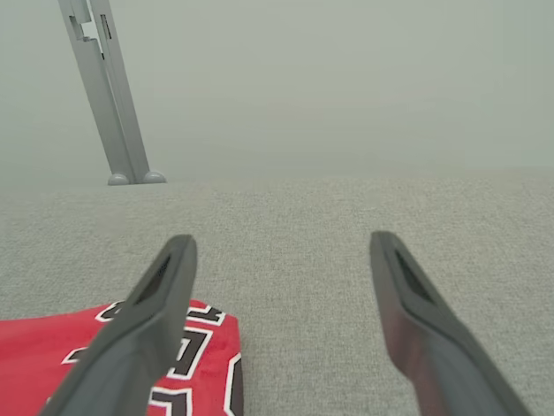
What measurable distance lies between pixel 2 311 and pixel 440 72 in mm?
642

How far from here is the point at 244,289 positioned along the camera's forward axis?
0.30 m

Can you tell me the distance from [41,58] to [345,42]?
18.86 inches

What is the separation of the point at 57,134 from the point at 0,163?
0.14 meters

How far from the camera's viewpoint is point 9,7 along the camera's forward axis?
0.65 m

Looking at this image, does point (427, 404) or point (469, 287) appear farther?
point (469, 287)

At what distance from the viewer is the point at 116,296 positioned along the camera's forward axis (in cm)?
29.5

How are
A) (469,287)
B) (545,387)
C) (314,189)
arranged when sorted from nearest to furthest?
(545,387), (469,287), (314,189)

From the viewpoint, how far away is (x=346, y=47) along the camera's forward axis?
0.66m

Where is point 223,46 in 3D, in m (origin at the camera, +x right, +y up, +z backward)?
(-0.080, 0.246, -0.665)

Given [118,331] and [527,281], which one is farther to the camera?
[527,281]

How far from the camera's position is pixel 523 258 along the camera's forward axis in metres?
0.31

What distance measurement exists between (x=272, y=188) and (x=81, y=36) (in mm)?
454

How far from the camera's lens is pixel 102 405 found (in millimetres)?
64

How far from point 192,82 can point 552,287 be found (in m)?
0.57

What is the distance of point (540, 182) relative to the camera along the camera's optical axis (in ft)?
1.38

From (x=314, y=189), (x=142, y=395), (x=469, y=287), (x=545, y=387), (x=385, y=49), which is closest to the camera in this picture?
(x=142, y=395)

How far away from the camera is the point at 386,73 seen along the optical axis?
675 millimetres

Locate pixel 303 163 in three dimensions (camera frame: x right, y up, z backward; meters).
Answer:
(0.047, 0.077, -0.761)

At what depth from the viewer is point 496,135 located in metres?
0.72

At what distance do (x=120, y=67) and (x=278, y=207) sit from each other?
447 millimetres

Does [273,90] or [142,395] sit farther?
[273,90]

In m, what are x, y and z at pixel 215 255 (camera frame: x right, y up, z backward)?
(-0.047, -0.036, -0.331)
